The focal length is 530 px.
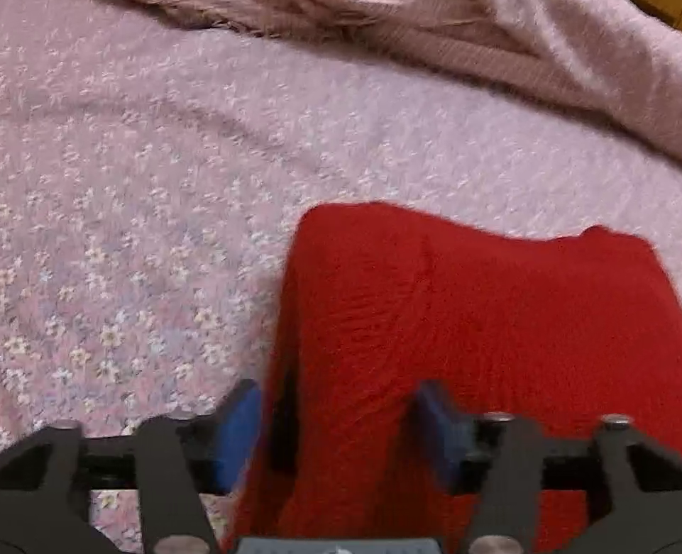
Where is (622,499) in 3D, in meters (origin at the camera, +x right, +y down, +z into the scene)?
(0.043, 0.034, 0.068)

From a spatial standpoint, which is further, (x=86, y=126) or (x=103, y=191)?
(x=86, y=126)

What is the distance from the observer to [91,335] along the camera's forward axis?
0.226 metres

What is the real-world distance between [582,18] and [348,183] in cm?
39.6

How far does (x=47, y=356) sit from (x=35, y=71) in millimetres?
293

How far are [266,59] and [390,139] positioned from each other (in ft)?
0.517

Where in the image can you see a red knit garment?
[483, 334]

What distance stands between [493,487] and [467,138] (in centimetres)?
44.3

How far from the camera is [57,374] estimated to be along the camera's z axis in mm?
206

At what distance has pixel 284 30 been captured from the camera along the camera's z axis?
53.4 cm

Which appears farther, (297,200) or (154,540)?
(297,200)

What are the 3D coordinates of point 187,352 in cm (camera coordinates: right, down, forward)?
(-7.1, 3.5, 23.6)

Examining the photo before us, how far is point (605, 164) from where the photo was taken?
54.0cm

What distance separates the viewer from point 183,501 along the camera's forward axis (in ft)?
0.232

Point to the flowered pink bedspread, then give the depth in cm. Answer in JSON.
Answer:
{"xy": [22, 249], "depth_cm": 24.7}

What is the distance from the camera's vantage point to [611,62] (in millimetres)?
546

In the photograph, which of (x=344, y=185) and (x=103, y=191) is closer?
(x=103, y=191)

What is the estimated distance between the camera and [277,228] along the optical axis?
314mm

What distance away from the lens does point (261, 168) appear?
0.354 metres
